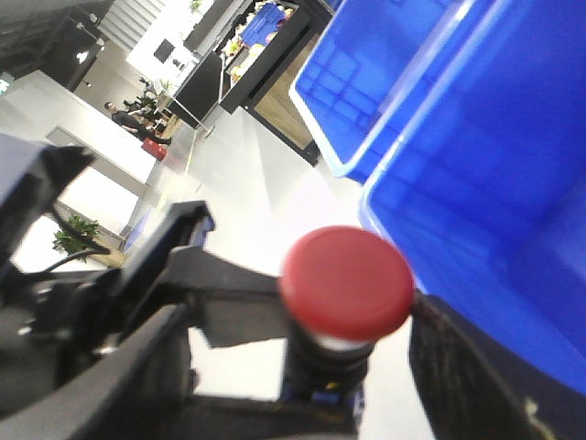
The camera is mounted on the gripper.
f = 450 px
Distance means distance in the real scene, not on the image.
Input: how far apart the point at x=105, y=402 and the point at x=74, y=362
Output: 8.9 centimeters
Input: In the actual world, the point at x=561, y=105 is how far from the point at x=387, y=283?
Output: 32.3 centimeters
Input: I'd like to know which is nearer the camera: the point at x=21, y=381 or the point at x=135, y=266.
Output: the point at x=21, y=381
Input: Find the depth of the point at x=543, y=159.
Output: 37.9 centimeters
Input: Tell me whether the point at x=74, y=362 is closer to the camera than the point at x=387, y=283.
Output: no
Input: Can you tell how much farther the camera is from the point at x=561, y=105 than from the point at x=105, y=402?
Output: 28.7 centimeters
